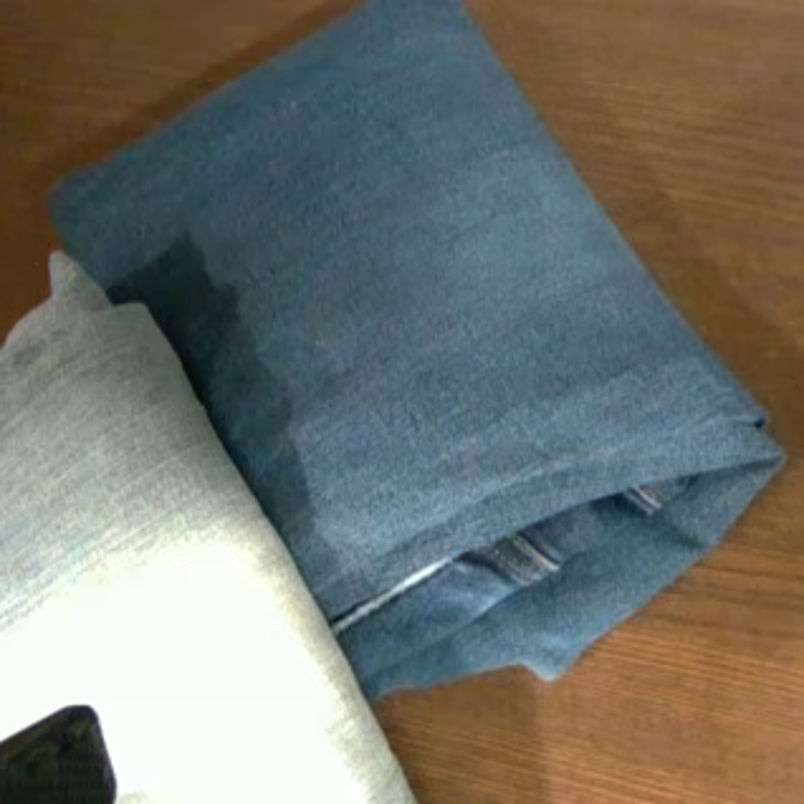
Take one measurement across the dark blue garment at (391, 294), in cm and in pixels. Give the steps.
Actual size ≈ 24.4 cm
Opposite edges: (245, 78), (613, 623)
Size in pixels = √((613 − 245)² + (623 − 78)²) = 658 px
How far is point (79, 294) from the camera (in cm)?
25.4
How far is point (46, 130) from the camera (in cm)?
38.4
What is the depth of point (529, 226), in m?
0.289
